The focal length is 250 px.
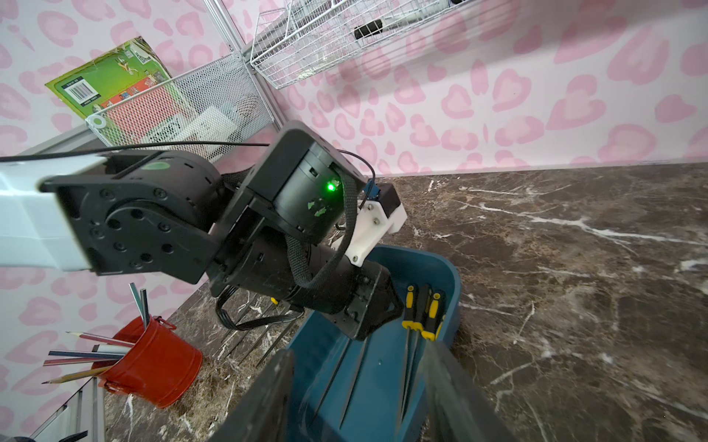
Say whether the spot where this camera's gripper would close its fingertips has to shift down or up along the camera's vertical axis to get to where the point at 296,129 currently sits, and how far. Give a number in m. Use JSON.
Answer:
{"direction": "up", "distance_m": 0.104}

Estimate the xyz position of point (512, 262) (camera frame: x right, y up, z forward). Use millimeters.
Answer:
(214, -51, 330)

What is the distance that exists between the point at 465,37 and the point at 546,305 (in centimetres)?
40.1

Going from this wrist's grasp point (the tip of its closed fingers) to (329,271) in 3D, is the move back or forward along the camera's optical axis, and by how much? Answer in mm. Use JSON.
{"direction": "forward", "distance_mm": 85}

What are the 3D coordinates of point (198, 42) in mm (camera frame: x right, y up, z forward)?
(-404, 442, 654)

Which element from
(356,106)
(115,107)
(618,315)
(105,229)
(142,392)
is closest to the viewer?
(105,229)

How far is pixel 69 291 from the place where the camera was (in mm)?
534

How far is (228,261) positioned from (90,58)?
0.68m

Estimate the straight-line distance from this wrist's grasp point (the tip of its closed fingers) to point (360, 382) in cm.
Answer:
24.3

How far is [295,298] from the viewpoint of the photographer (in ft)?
0.66

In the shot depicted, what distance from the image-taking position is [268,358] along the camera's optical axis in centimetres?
39.1

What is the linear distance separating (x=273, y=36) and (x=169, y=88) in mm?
262

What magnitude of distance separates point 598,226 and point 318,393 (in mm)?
405

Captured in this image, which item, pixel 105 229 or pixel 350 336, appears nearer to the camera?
pixel 105 229

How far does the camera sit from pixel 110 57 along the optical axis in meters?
0.49

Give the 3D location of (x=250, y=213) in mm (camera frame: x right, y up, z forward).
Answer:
(-70, 5, 172)

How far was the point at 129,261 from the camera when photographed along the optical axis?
0.485 ft

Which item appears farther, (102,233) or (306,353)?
(306,353)

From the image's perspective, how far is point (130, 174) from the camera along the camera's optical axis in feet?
0.48

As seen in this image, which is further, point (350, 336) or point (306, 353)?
point (306, 353)

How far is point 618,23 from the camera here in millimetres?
314

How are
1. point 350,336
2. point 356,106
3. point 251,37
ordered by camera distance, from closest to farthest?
point 350,336, point 356,106, point 251,37

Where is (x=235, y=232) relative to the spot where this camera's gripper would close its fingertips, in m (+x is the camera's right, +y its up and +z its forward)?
(-0.085, 0.044, 0.076)

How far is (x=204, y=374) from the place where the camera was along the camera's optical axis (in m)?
0.42

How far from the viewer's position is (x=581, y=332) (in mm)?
244

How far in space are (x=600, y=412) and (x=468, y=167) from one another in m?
0.43

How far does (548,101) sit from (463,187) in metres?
0.18
